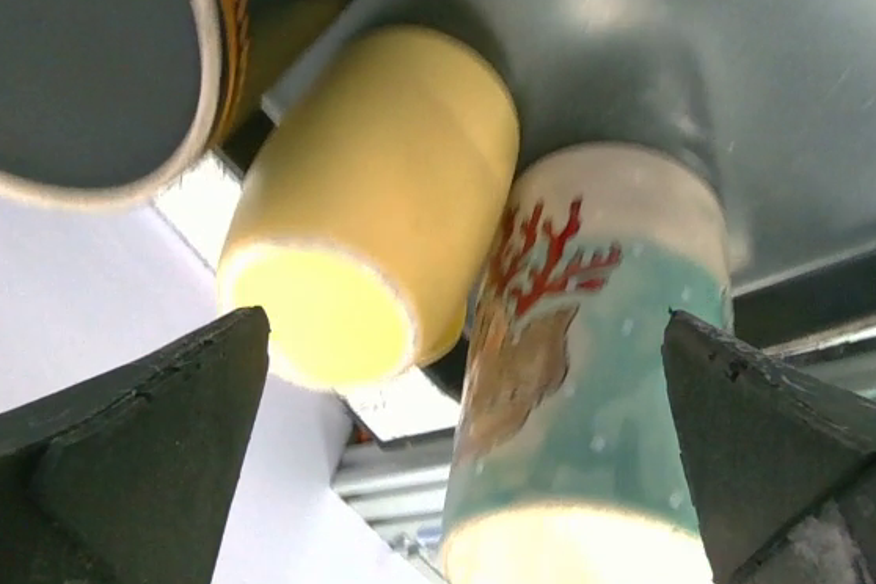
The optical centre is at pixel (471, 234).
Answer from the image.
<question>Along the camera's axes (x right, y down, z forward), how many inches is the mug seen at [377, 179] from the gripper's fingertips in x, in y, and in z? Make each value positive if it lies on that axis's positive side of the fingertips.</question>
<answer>[-0.9, -1.3, 1.0]</answer>
